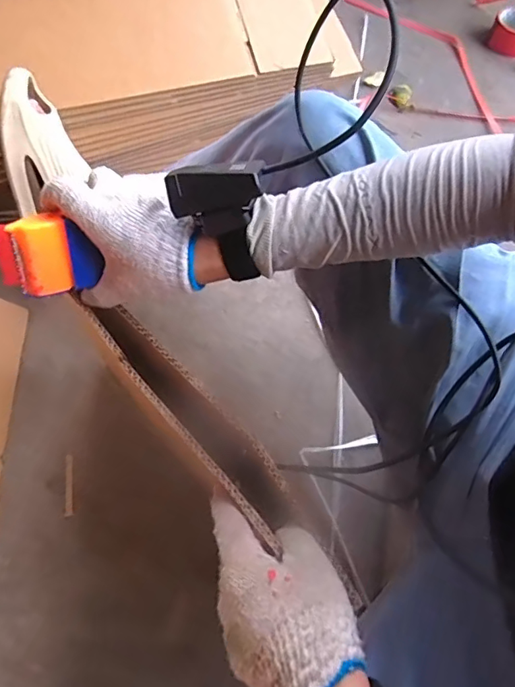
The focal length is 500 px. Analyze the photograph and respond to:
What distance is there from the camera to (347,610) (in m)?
0.32

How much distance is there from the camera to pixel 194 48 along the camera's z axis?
2.344 feet

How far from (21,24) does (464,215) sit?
727 mm

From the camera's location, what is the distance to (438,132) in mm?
846

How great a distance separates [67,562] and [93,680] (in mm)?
129

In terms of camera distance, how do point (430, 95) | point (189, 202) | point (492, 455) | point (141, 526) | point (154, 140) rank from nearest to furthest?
1. point (189, 202)
2. point (492, 455)
3. point (141, 526)
4. point (154, 140)
5. point (430, 95)

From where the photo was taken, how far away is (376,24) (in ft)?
2.99

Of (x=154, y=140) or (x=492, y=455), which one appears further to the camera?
(x=154, y=140)

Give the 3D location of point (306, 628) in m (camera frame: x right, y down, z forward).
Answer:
(0.030, 0.166, 0.313)

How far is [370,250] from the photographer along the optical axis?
1.171ft

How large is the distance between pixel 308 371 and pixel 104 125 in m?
0.47

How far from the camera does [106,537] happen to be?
0.67 metres

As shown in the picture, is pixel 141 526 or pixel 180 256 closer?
pixel 180 256

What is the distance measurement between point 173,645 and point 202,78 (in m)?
0.75

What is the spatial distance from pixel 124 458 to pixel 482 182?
57.6cm

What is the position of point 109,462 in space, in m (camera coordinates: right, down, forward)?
(-0.196, 0.154, 0.705)

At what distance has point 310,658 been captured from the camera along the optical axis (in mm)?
304

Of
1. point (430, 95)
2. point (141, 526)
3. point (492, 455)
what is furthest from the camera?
point (430, 95)

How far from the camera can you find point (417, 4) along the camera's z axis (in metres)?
0.92

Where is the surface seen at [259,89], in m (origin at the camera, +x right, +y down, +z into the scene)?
(0.005, -0.394, 0.733)

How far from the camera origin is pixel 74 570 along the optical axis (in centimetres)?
65.4

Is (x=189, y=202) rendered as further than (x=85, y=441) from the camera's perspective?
No

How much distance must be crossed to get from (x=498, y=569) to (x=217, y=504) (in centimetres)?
20.6
